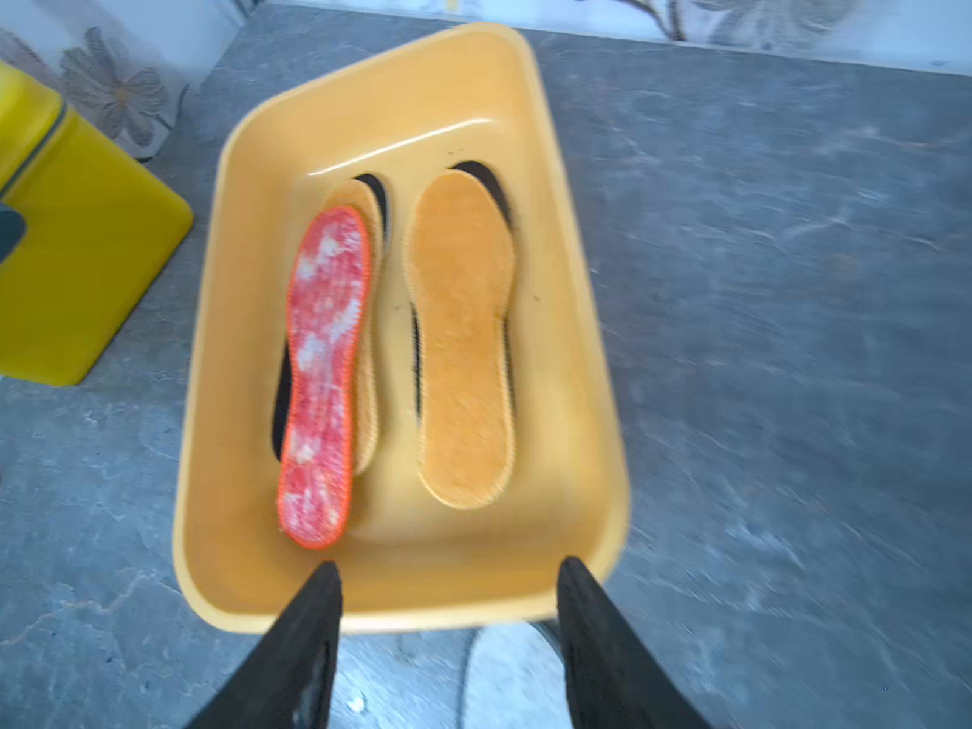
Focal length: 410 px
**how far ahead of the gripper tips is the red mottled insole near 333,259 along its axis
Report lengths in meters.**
0.239 m.

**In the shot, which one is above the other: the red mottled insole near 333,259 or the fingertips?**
The red mottled insole near 333,259 appears above the fingertips in the shot.

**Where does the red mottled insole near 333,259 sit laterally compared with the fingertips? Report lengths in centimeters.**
Maybe 8.3 cm to the left.

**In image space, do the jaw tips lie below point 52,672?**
No.

